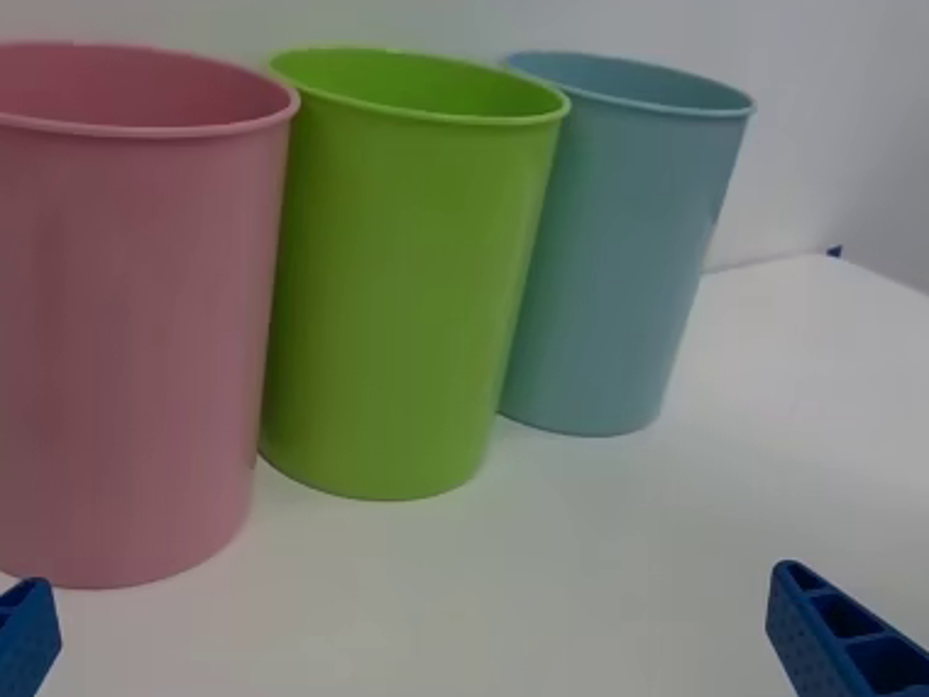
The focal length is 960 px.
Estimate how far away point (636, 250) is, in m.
0.576
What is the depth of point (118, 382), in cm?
40.2
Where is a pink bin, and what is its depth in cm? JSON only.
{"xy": [96, 299], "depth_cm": 38.1}
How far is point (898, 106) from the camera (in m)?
0.975
